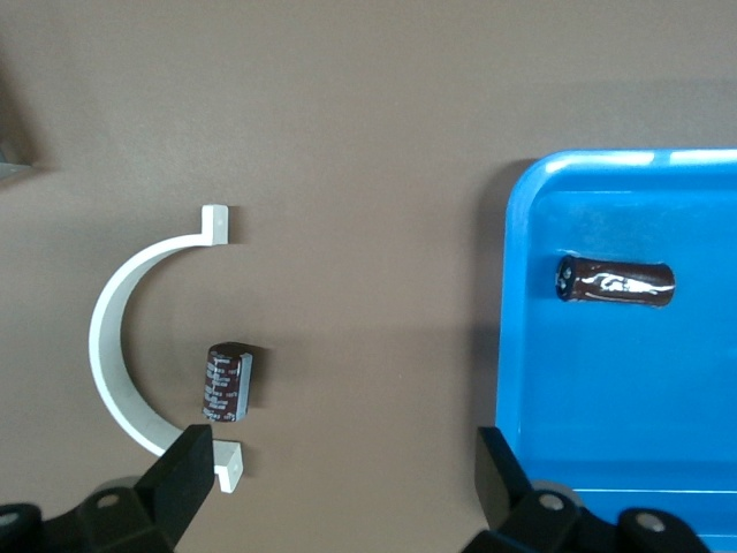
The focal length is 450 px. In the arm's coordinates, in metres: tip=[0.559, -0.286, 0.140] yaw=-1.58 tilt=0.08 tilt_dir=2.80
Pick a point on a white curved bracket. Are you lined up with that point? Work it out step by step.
White curved bracket: pixel (113, 358)
Spot straight below the gripper: (363, 336)
Gap right in the image ≈ -0.174 m
Gap up in the image ≈ -0.013 m
Image right, in the arm's axes = (cos(yaw), sin(yaw)) = (cos(-1.58), sin(-1.58)) = (-0.009, -1.000)
Image up, in the arm's axes = (-sin(yaw), cos(yaw)) = (1.000, -0.009)
Move = gap right × image right + gap up × image up = -0.174 × (-0.009, -1.000) + (-0.013) × (1.000, -0.009) = (-0.011, 0.174) m
New position = tip + move = (0.559, -0.286) + (-0.011, 0.174) = (0.548, -0.112) m
Distance to move = √((-0.011)² + 0.174²) = 0.174 m
Lined up (within 0.02 m)? 0.174 ≥ 0.02, so no
